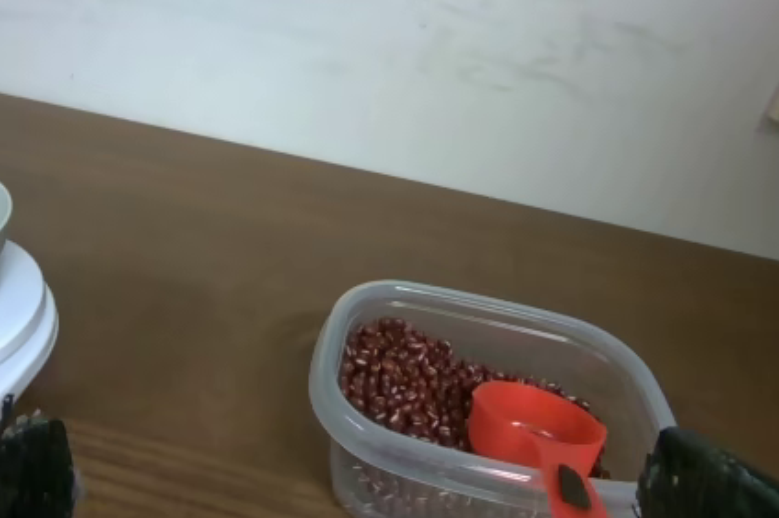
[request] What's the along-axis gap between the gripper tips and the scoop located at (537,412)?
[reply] Approximately 15.7 centimeters
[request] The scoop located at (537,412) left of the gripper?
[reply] Nope
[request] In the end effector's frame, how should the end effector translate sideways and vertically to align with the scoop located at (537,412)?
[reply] 8.3 centimeters right, 12.8 centimeters down
